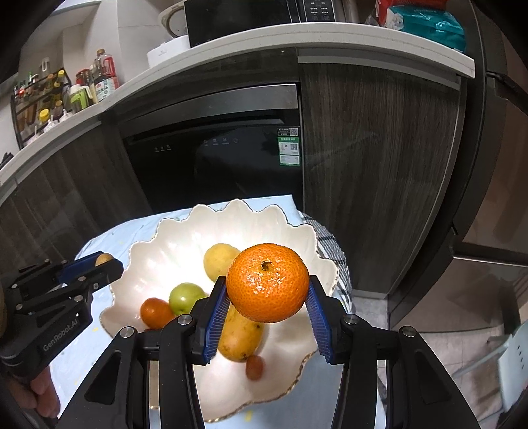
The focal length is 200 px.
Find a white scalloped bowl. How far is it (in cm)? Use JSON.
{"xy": [171, 259], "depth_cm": 28.5}
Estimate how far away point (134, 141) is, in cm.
50.8
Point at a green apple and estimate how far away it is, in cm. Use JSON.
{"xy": [185, 294], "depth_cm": 20.8}
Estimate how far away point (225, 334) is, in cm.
18.0
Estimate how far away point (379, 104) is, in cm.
27.0
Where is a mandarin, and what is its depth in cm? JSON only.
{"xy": [266, 280], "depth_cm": 9.5}
